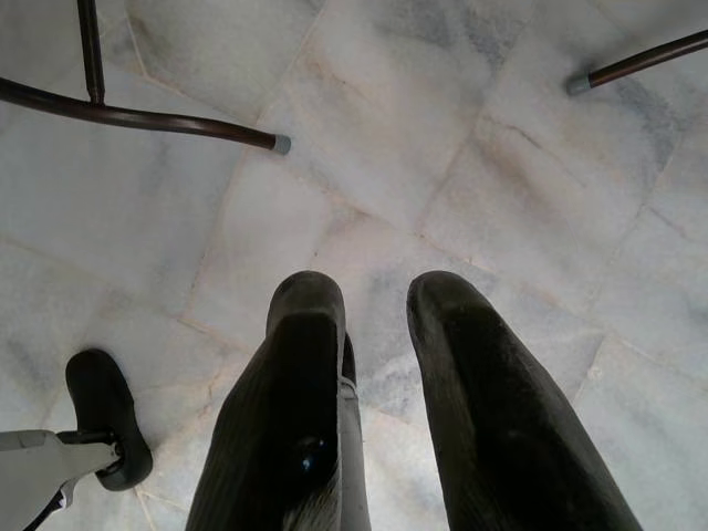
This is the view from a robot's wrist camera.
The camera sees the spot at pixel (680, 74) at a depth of sixty-five centimetres.
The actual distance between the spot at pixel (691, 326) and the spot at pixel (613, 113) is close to thirty-four centimetres.
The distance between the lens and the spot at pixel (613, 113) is sixty-six centimetres.
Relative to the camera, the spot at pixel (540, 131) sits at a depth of sixty-six centimetres.
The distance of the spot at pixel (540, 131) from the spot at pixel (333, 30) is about thirty-four centimetres.
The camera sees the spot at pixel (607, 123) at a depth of sixty-six centimetres.
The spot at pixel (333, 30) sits sixty-five centimetres from the camera.
